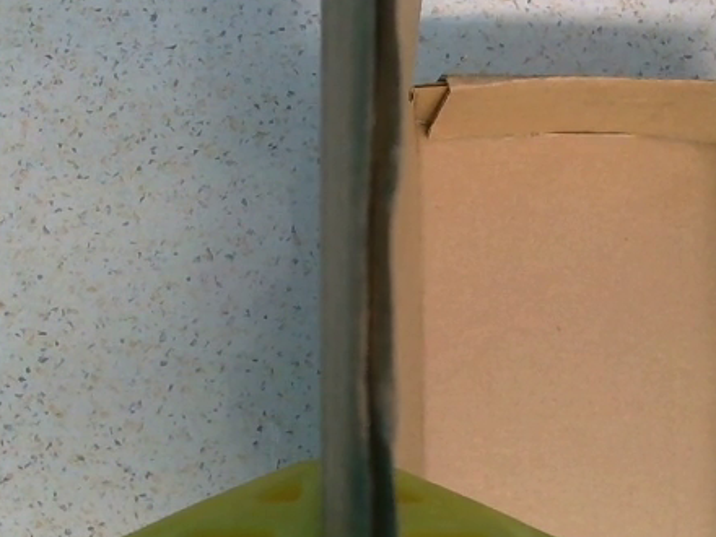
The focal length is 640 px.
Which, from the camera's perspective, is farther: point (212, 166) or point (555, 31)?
point (555, 31)

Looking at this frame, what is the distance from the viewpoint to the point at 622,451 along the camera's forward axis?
11.50 inches

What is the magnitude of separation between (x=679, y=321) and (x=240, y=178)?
0.213 meters

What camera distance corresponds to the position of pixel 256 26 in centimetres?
29.4

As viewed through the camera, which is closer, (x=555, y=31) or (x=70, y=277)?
(x=70, y=277)

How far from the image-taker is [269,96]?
29.3 centimetres

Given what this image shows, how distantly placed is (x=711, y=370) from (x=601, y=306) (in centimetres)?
5.9

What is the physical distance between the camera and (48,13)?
283 mm

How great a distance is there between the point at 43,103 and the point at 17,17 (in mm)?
42

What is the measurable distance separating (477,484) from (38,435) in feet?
0.647

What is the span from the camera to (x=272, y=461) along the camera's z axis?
28.5 centimetres

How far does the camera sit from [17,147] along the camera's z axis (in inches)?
10.97

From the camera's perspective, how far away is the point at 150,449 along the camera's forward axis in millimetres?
279

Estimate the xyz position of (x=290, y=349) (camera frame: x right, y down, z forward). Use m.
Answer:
(-0.031, 0.037, 0.289)

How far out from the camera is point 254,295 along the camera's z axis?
0.288m

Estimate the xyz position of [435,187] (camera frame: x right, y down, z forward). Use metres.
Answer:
(0.035, -0.037, 0.292)

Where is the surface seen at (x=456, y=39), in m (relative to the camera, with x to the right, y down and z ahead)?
(0.047, -0.110, 0.305)

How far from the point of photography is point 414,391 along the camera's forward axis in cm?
28.4

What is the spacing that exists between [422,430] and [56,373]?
166 millimetres

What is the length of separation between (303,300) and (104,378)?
0.313ft

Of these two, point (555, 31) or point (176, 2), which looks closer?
point (176, 2)
